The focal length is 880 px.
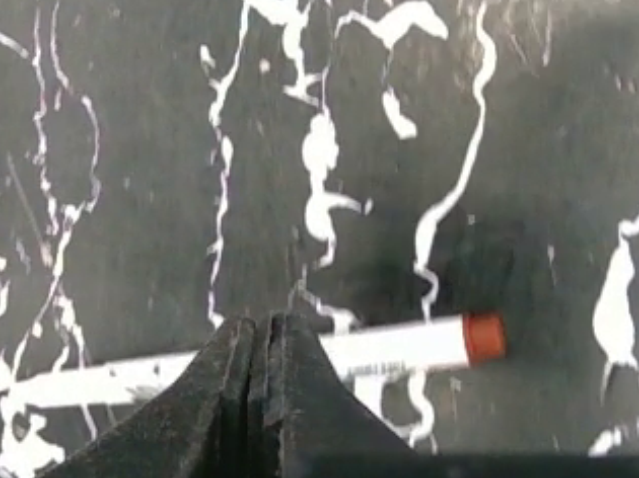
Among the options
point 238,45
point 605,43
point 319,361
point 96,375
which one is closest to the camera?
point 319,361

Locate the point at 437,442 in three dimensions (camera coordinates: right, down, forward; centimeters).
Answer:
(2.8, 4.8, 20.9)

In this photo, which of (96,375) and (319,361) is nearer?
(319,361)

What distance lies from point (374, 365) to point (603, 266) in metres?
0.055

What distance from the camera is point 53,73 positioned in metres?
0.219

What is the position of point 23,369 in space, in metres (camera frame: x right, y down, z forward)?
(-0.080, 0.035, 0.237)

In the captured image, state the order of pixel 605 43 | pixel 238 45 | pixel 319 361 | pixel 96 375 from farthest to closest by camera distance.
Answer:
1. pixel 96 375
2. pixel 238 45
3. pixel 605 43
4. pixel 319 361

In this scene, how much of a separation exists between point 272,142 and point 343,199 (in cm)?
2.2

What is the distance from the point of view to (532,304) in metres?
0.197

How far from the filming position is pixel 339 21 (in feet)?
0.649

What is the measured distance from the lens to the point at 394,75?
0.646 ft

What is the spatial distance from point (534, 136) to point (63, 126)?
0.378 ft

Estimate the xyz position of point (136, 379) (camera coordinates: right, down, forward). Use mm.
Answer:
(-47, 36, 225)

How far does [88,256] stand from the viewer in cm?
22.5

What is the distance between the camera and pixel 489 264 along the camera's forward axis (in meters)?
0.198

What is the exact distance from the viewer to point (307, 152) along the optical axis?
0.205 meters

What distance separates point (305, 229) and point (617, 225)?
70 millimetres

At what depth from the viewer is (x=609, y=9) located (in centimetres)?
18.3

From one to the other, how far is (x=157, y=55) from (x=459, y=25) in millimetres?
72

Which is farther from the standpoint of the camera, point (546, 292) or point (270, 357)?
point (546, 292)

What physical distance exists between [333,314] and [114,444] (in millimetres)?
123

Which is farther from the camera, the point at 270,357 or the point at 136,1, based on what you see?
the point at 136,1

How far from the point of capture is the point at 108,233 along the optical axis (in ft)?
0.731
